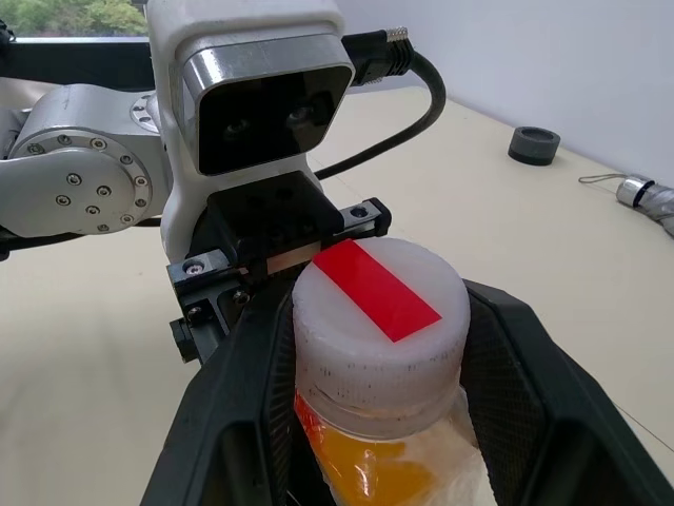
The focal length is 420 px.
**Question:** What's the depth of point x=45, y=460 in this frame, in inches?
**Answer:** It's roughly 9.0 in from the lens.

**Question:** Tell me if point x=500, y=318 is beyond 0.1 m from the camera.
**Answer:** no

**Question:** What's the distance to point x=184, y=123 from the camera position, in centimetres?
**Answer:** 10.9 cm from the camera.

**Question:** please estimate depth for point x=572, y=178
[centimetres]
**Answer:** About 55.1 cm.

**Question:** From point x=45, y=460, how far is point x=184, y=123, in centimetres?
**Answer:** It's about 22.6 cm.

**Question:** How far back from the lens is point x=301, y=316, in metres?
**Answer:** Estimated at 0.084 m.

